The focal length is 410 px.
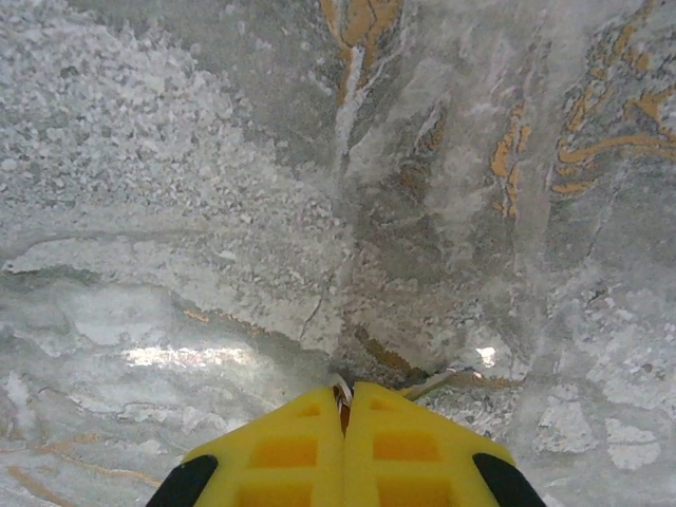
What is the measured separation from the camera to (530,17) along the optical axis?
7.1 centimetres

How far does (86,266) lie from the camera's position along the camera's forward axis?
91 mm

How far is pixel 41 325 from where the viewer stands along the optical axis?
9.7 cm

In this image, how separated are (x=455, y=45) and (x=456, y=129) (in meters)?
0.01

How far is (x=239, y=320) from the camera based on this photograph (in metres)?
0.09

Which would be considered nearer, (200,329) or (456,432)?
(456,432)

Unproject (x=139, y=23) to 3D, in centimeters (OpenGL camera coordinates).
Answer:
(-3.7, 4.2, -7.5)

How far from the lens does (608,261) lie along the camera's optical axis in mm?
84

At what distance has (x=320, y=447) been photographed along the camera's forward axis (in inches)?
2.64

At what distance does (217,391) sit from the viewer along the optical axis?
3.93 inches

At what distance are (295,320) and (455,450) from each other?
4.3cm

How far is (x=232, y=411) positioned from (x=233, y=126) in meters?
0.07

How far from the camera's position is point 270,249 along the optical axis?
0.09 metres

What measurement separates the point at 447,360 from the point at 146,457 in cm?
8.2

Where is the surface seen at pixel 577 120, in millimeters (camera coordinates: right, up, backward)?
(44, 25, -76)

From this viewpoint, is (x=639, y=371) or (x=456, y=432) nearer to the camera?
(x=456, y=432)

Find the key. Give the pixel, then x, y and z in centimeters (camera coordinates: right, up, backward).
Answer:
[340, 389], at (0.0, -3.0, -9.0)
